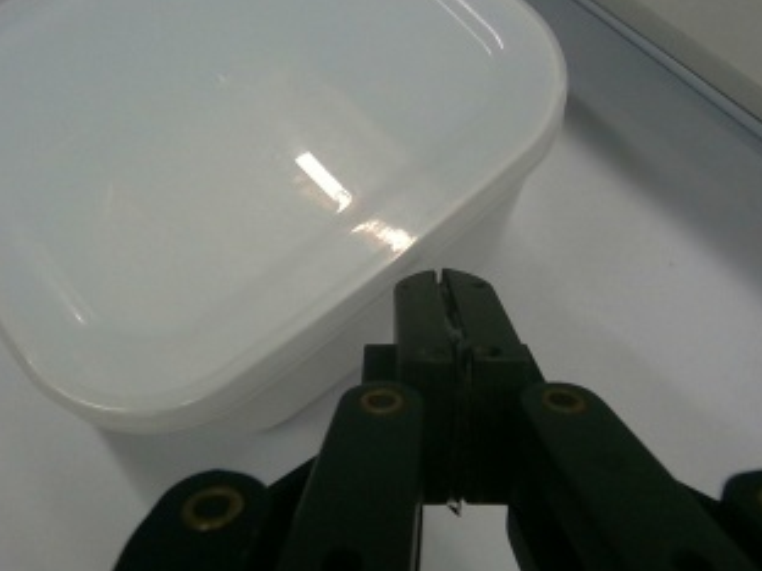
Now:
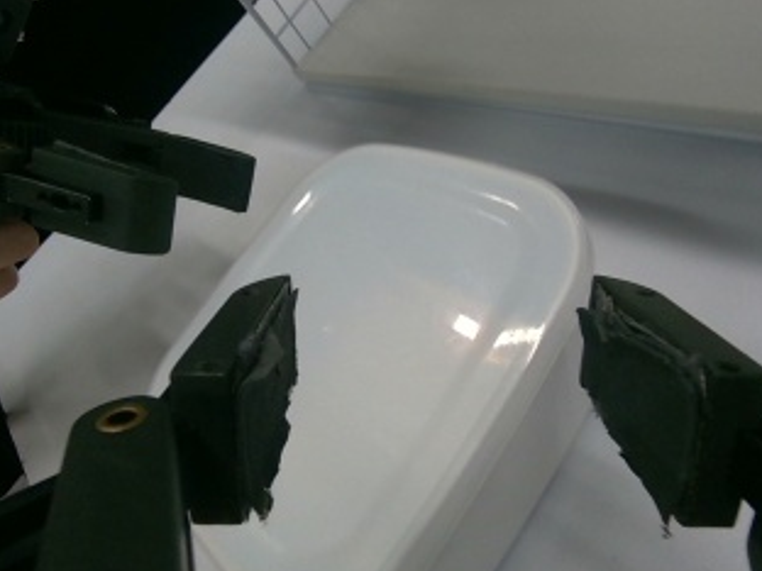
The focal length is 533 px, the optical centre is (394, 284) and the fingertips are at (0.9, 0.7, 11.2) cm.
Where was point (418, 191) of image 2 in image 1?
out of view
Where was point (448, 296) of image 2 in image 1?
[360, 123]
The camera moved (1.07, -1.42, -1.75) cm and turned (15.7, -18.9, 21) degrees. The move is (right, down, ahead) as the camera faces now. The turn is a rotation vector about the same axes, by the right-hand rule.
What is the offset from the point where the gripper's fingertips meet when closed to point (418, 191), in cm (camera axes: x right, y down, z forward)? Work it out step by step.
Same point in image 1: out of view, so can't triangulate
Depth by eye ~ 16.0 cm
Right of the camera = (x - centre x) * depth / focal length = (418 - 394) * 16.0 / 533 = 0.7 cm
Down from the camera = (y - centre y) * depth / focal length = (191 - 284) * 16.0 / 533 = -2.8 cm
Offset = (right, down, depth) - fingertips = (0.7, -2.8, 16.0) - (0.9, 0.7, 11.2) = (-0.2, -3.5, 4.8) cm
Is that point where the fingertips would close? no
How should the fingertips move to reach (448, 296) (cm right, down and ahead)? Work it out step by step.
Same point in image 1: (360, 123)
Lens distortion: small
Without the rotation = (360, 123) rotated by (-15.7, 18.9, -21) degrees = (505, 260)
Disparity in x = 505 - 448 = 57 px
Pixels from centre = 505 - 394 = 111 px
Depth = (focal length * move right - pixels from centre * move ahead) / disparity = (533 * 1.07 - 111 * (-1.75)) / 57 = (570.31 - (-194.25)) / 57 = 764.56 / 57 = 13.4 cm
Right of the camera = (x - centre x) * depth / focal length = (448 - 394) * 13.4 / 533 = 1.4 cm
Down from the camera = (y - centre y) * depth / focal length = (296 - 284) * 13.4 / 533 = 0.3 cm
Offset = (right, down, depth) - fingertips = (1.4, 0.3, 13.4) - (0.9, 0.7, 11.2) = (0.5, -0.4, 2.2) cm
Is that point where the fingertips would close? no
